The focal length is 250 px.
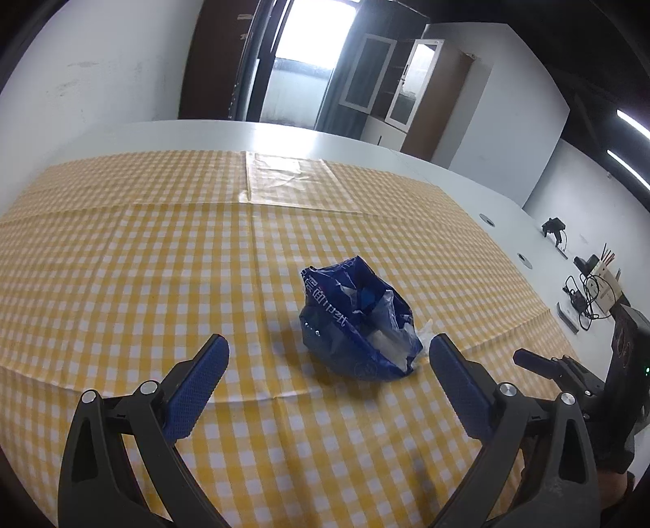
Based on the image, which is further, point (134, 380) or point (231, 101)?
point (231, 101)

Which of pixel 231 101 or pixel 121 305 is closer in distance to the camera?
pixel 121 305

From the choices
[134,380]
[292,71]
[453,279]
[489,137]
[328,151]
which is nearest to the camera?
[134,380]

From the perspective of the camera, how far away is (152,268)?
9.13 inches

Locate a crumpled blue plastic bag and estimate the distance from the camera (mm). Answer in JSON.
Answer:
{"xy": [358, 321], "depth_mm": 199}

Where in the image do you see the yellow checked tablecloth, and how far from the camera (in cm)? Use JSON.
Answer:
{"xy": [163, 252], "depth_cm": 25.3}

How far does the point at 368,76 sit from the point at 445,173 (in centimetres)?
220.7

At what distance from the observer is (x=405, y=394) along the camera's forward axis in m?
0.215

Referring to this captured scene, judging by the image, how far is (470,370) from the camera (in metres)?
0.080

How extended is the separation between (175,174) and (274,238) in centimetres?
26.2

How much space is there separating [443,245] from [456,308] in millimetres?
177

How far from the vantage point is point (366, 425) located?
0.183 m

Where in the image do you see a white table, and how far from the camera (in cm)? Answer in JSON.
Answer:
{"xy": [401, 164], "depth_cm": 85.0}

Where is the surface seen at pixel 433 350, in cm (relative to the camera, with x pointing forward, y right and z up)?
(11.3, 5.3, -4.1)

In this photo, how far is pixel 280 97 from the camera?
2.632 m

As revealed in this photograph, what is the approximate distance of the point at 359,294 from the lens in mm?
212

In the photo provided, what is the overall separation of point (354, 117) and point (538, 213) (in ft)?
10.139

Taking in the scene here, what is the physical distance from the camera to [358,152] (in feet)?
2.587

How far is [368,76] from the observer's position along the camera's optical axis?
7.486 feet

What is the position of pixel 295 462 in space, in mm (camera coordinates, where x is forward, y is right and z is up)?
(146, -25, -147)
